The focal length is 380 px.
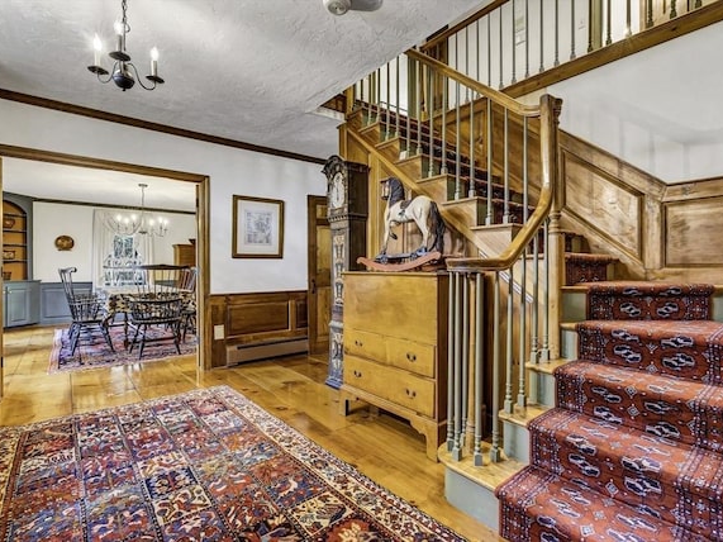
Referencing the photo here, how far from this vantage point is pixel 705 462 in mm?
1241

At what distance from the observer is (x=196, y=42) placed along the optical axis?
8.10 feet

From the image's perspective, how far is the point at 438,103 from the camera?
4.12 meters

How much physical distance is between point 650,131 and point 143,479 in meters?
3.71

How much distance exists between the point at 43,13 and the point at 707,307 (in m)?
3.90

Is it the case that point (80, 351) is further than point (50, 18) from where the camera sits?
Yes

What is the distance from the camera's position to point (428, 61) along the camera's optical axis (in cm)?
298

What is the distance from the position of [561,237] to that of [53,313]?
9128 millimetres

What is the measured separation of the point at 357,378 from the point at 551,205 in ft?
5.62

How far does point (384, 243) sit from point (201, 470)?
191 centimetres

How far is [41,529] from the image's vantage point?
1633mm

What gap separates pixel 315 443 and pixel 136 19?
107 inches

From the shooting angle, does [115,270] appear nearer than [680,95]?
No

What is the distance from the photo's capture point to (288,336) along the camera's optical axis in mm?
4844

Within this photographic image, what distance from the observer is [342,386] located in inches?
113

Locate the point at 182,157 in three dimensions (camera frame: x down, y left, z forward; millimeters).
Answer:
(-1201, 1888, 4136)

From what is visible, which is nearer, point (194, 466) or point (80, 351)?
point (194, 466)

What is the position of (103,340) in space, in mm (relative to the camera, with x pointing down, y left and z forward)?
(1059, 3951, 6026)

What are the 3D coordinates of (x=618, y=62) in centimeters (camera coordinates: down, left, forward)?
(-151, -187, 271)

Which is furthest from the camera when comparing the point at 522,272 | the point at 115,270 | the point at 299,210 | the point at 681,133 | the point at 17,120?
the point at 115,270

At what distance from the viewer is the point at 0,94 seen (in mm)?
3180

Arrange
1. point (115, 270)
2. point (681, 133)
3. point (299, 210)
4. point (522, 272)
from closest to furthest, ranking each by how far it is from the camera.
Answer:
1. point (522, 272)
2. point (681, 133)
3. point (299, 210)
4. point (115, 270)

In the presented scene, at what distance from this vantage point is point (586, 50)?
299 centimetres
